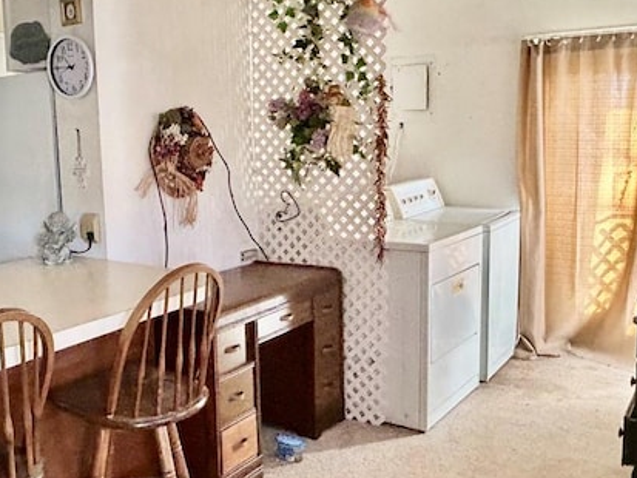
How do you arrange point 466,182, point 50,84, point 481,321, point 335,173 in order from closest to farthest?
point 50,84, point 335,173, point 481,321, point 466,182

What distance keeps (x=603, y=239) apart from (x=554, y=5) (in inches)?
56.2

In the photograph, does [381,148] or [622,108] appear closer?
[381,148]

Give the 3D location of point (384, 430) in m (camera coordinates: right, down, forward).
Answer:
(0.31, 0.90, 3.30)

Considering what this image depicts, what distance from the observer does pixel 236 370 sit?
8.80 ft

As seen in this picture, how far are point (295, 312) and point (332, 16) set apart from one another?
1.38m

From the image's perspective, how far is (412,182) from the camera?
4.32 metres

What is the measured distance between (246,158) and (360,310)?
0.93 metres

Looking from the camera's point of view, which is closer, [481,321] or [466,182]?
[481,321]

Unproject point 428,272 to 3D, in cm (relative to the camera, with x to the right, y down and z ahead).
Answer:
(49, 15, 319)

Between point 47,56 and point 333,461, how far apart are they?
80.4 inches

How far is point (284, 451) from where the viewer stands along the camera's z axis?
2.99 metres

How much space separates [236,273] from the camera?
10.7 feet

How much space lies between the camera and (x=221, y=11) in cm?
320

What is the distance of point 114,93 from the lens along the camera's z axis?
269cm

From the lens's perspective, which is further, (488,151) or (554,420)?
(488,151)

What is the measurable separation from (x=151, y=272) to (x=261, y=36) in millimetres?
1484

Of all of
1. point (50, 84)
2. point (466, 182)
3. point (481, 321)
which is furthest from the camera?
point (466, 182)

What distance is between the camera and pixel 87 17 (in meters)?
2.60

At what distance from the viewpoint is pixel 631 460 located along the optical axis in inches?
96.4

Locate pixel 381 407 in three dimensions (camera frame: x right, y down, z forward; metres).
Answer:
(0.30, 0.81, 3.37)

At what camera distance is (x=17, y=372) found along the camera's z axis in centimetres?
207

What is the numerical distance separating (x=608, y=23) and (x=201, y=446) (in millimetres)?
3271
